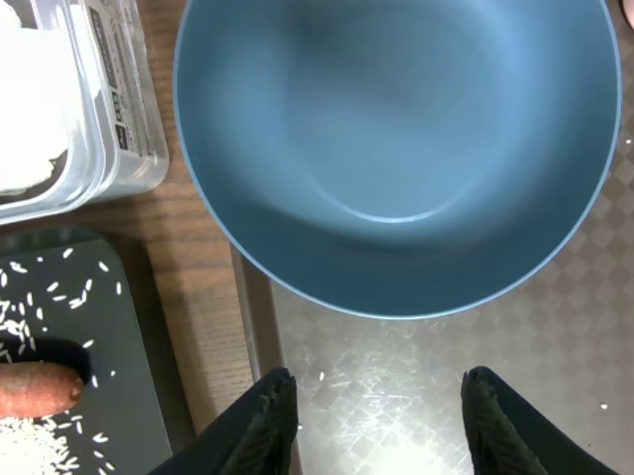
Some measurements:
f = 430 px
Query: Suppose a robot must pull the carrot, not push it, so it ends up further off-centre in the image. Which side of the carrot should the gripper hold, right or left?
Result: left
Query: Seen from the wrist camera, if a straight sideways move brings the gripper against the carrot, which side of the carrot, right or left, stays untouched?
Result: left
